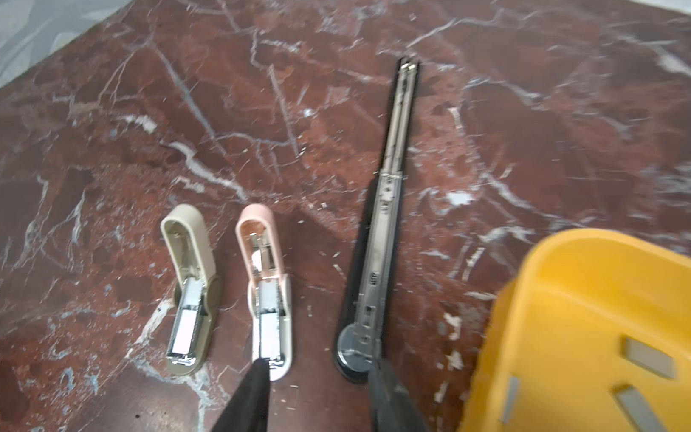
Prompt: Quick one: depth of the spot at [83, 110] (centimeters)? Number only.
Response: 30.8

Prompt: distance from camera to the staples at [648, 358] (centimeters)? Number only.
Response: 20.8

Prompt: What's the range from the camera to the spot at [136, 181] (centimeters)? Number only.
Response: 26.8

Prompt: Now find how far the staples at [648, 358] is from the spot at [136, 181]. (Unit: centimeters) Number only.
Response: 42.3

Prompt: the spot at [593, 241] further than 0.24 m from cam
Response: nope

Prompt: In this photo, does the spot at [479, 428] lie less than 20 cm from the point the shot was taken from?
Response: yep

